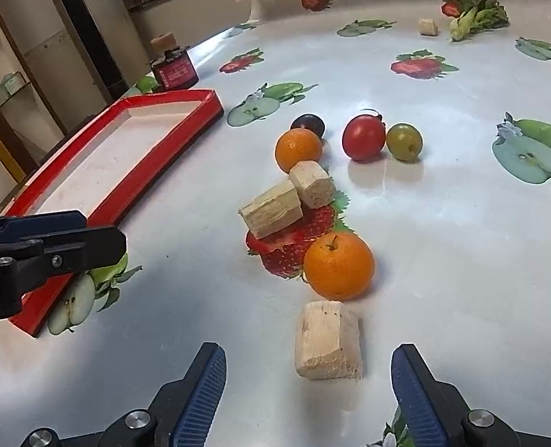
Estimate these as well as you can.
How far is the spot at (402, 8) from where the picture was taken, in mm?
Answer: 497 millimetres
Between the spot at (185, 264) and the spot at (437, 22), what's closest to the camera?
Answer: The spot at (185, 264)
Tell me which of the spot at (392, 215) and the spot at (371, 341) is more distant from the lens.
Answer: The spot at (392, 215)
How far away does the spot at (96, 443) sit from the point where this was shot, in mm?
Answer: 66 millimetres
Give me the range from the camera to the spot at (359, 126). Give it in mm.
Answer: 236 millimetres
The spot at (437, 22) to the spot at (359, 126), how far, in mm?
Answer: 372 millimetres
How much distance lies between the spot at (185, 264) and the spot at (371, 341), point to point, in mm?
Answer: 133 millimetres
